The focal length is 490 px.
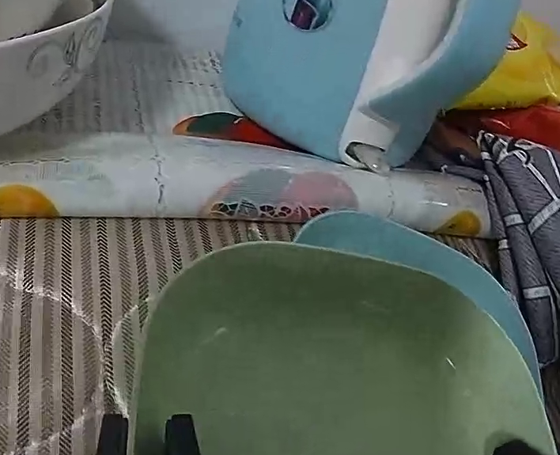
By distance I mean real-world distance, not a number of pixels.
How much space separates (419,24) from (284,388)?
0.177 metres

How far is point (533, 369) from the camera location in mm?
213

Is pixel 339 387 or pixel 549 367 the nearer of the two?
pixel 339 387

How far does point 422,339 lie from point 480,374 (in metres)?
0.027

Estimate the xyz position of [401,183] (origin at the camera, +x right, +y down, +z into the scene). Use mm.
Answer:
(68, -25, 265)

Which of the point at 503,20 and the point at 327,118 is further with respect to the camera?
the point at 327,118

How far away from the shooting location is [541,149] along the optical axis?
0.948 ft

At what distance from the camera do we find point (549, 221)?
252mm

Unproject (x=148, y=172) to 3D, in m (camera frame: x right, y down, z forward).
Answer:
(-0.056, -0.025, 0.206)

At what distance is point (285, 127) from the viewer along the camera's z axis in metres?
0.283

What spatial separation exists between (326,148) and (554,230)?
0.467ft

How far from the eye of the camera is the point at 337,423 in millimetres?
149

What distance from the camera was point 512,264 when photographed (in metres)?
0.277

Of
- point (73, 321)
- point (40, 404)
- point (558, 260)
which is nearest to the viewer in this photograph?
point (40, 404)

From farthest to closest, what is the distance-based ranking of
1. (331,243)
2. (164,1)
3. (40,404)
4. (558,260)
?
(164,1) > (558,260) > (331,243) > (40,404)

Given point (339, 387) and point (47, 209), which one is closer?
point (339, 387)

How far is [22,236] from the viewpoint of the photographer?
0.615 ft

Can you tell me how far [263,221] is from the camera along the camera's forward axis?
0.243m

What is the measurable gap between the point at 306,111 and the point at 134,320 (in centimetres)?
15.5

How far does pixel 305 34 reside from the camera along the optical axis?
249 millimetres

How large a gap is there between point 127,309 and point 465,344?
0.439 feet

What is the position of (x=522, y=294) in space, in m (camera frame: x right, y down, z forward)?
(0.150, 0.033, 0.268)

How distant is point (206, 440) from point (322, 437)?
3.9 cm
